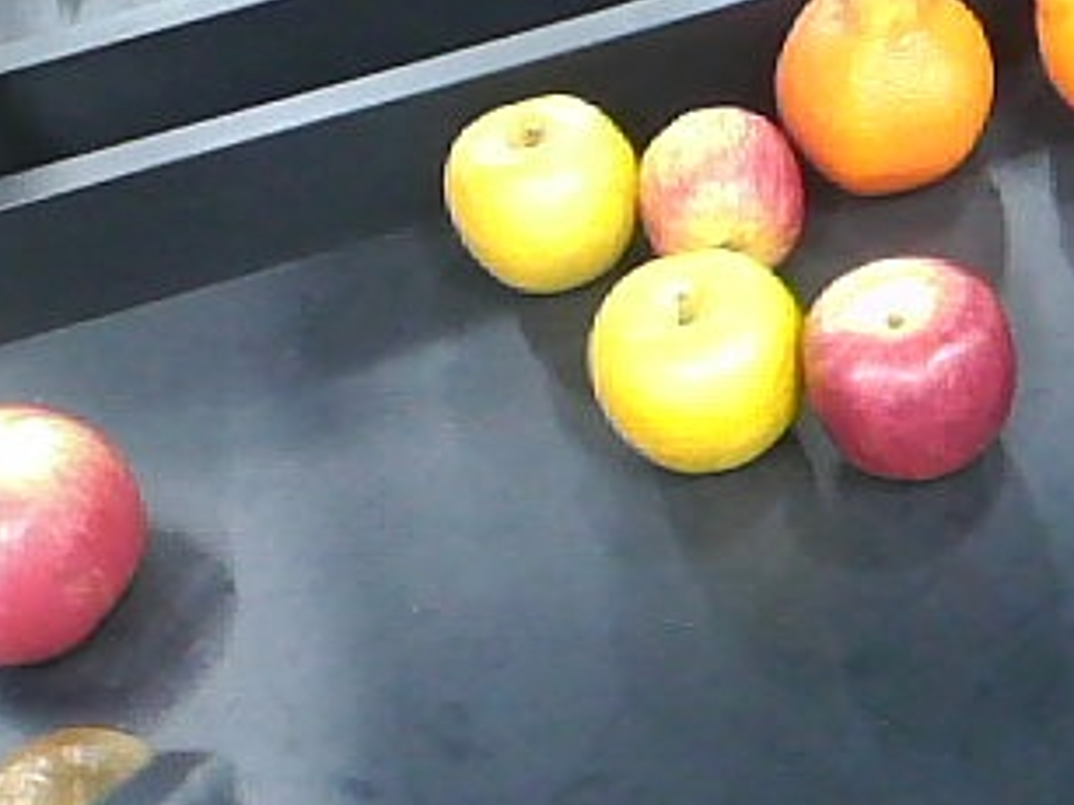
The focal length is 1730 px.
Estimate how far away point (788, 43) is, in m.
0.74
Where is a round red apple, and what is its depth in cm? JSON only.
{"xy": [5, 519], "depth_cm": 60.2}
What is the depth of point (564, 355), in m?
0.72
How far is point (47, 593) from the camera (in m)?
0.61
